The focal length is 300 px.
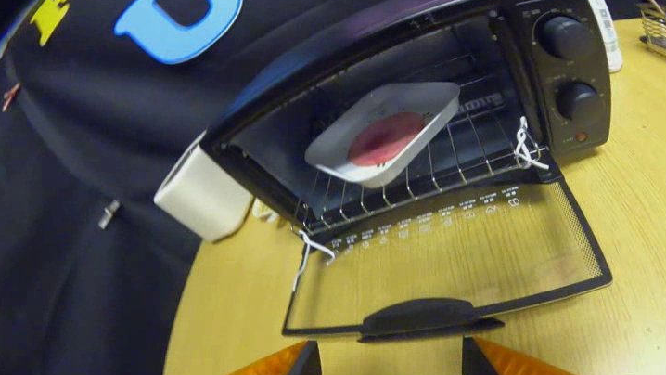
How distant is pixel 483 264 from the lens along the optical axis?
221 mm

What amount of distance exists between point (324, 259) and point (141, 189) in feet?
2.260

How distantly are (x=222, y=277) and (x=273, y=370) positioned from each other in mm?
406

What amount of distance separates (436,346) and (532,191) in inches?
7.16

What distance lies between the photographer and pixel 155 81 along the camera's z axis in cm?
64.0

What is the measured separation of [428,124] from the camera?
254 mm

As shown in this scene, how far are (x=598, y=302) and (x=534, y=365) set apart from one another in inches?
4.52

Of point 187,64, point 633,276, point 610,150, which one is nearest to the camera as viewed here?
point 633,276

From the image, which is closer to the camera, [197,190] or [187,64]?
[197,190]

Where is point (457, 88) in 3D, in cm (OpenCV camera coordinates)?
(11.1, -11.0, 25.5)

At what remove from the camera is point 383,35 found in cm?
16.9

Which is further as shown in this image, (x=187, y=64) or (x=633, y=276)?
(x=187, y=64)

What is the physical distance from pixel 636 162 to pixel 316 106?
38.6 cm

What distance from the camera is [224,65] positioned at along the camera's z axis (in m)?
0.635

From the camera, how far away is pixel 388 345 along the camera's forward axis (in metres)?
0.223

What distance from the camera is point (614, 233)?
15.8 cm

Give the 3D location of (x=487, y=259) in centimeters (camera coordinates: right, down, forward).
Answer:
(12.7, 6.7, 22.2)

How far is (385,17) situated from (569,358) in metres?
0.304

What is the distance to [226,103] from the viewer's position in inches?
27.56

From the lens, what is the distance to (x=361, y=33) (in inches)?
7.03

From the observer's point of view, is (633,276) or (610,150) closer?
(633,276)

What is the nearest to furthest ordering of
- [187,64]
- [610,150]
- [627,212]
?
1. [627,212]
2. [610,150]
3. [187,64]

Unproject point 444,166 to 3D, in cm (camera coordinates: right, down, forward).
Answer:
(10.1, -2.4, 26.4)
